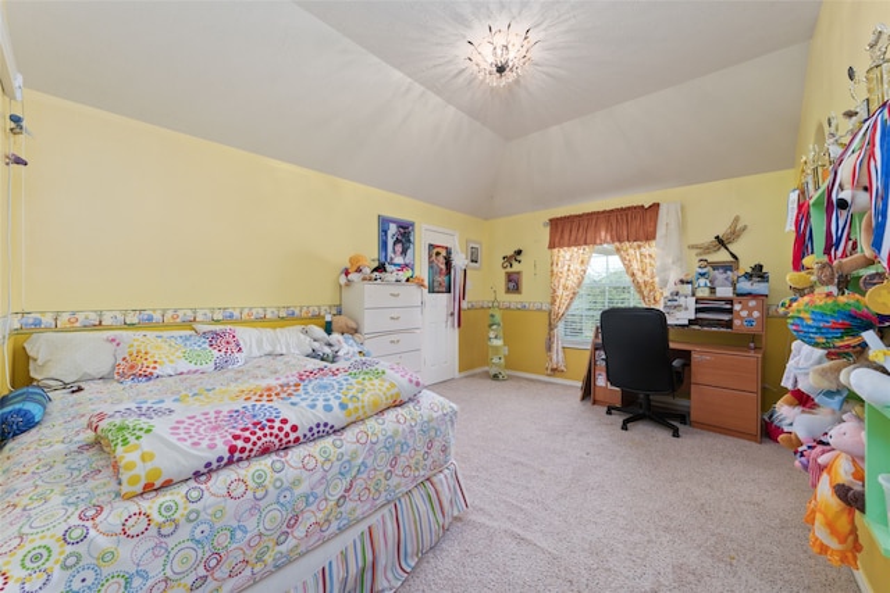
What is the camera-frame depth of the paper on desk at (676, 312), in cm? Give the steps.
Edges: (662, 309), (695, 309)
Physical size across the line of sight ≈ 31.4 cm
Size in pixels = 695 - 662 = 33 px
Focal length ≈ 350 px
Distance = focal length × physical size / size in pixels = 350 × 31.4 / 33 = 333.0 cm
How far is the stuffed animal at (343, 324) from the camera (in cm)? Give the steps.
Edges: (331, 325), (357, 325)
Physical size across the line of sight ≈ 25.1 cm
Size in pixels = 357 - 331 = 26 px
Distance = focal length × physical size / size in pixels = 350 × 25.1 / 26 = 337.9 cm
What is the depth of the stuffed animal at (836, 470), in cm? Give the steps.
Edges: (844, 415), (838, 566)
Physical size across the line of sight ≈ 36.4 cm
Size in pixels = √((844 - 838)² + (566 - 415)²) = 151 px
Distance = focal length × physical size / size in pixels = 350 × 36.4 / 151 = 84.4 cm
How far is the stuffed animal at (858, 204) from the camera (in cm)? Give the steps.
Edges: (867, 159), (836, 275)
Physical size across the line of sight ≈ 30.5 cm
Size in pixels = √((867 - 836)² + (275 - 159)²) = 120 px
Distance = focal length × physical size / size in pixels = 350 × 30.5 / 120 = 89.0 cm
